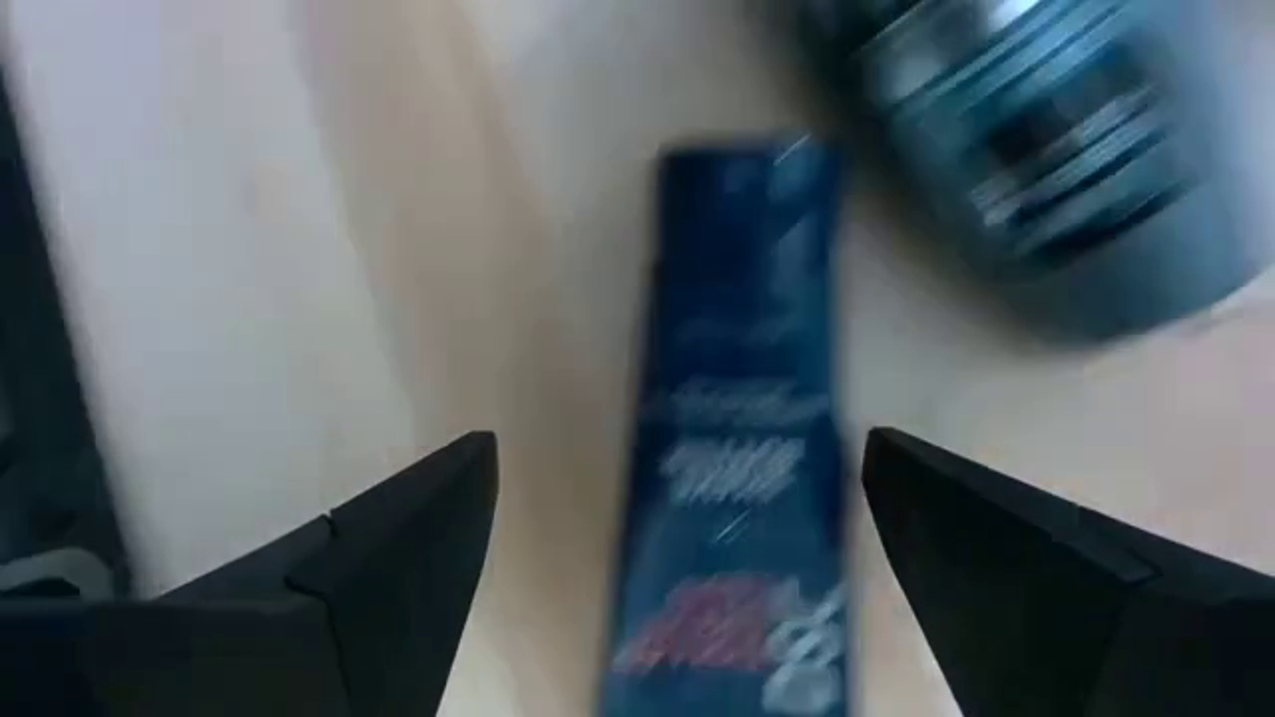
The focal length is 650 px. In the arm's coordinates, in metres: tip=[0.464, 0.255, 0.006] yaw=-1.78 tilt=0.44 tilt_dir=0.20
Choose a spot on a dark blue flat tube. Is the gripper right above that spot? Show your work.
Dark blue flat tube: at (738, 538)
Spot straight below the gripper: (697, 466)
Error right in the image ≈ 0.007 m
Error up in the image ≈ -0.010 m
Image right, in the arm's axes = (cos(yaw), sin(yaw)) = (cos(-1.78), sin(-1.78)) = (-0.208, -0.978)
Image up, in the arm's axes = (-sin(yaw), cos(yaw)) = (0.978, -0.208)
Move = error right × image right + error up × image up = 0.007 × (-0.208, -0.978) + (-0.010) × (0.978, -0.208) = (-0.011, -0.005) m
Target = tip + move = (0.464, 0.255) + (-0.011, -0.005) = (0.453, 0.250) m
Length of the move = √((-0.011)² + (-0.005)²) = 0.012 m
Lined up (within 0.02 m)? 0.012 < 0.02, so yes
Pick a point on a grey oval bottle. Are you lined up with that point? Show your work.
Grey oval bottle: at (1038, 160)
Spot straight below the gripper: (697, 466)
Error right in the image ≈ 0.046 m
Error up in the image ≈ 0.043 m
Image right, in the arm's axes = (cos(yaw), sin(yaw)) = (cos(-1.78), sin(-1.78)) = (-0.208, -0.978)
Image up, in the arm's axes = (-sin(yaw), cos(yaw)) = (0.978, -0.208)
Move = error right × image right + error up × image up = 0.046 × (-0.208, -0.978) + 0.043 × (0.978, -0.208) = (0.032, -0.054) m
Target = tip + move = (0.464, 0.255) + (0.032, -0.054) = (0.496, 0.201) m
Length of the move = √(0.032² + (-0.054)²) = 0.063 m
Lined up (within 0.02 m)? 0.063 ≥ 0.02, so no
